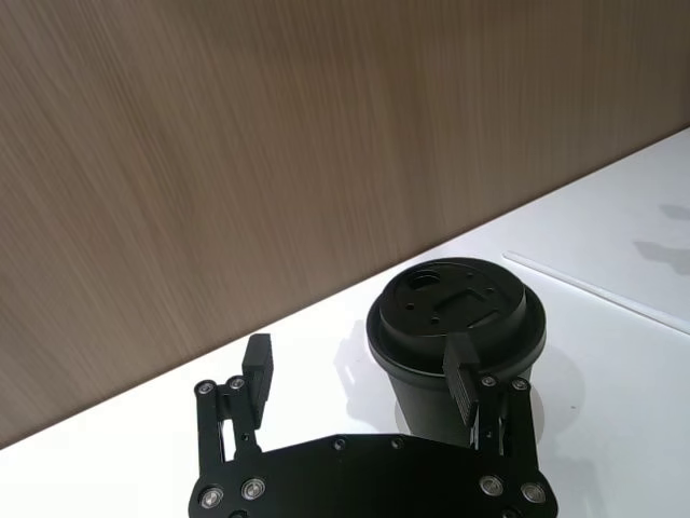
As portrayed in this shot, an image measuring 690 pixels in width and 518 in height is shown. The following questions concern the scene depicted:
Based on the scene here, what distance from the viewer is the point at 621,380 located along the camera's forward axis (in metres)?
0.272

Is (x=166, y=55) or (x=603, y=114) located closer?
(x=166, y=55)

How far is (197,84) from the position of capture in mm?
302

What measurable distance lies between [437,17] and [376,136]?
11.1 cm

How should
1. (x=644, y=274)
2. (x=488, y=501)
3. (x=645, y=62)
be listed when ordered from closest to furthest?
(x=488, y=501), (x=644, y=274), (x=645, y=62)

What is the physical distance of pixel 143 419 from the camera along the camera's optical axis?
0.333 metres

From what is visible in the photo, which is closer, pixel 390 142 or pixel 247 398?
pixel 247 398

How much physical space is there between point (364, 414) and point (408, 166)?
9.21 inches

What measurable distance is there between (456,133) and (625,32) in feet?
0.800

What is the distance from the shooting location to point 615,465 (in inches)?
8.93

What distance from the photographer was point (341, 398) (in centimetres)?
30.8

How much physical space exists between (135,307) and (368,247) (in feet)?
0.710

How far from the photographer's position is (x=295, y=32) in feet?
1.041

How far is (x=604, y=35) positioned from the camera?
45.6cm

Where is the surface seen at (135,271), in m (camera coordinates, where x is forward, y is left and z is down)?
(0.332, 0.164, 0.008)

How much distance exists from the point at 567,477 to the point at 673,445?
0.208 feet

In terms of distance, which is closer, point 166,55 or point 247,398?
point 247,398

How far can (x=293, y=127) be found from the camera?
0.345m

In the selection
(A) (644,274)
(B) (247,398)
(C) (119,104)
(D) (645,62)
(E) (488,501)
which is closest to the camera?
(E) (488,501)

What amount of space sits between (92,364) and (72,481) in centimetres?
8.8

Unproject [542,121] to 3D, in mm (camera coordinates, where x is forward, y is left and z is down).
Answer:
(466, -220, -154)

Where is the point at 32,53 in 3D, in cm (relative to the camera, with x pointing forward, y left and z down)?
(25.6, 18.9, -12.6)

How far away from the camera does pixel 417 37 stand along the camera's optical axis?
362 mm
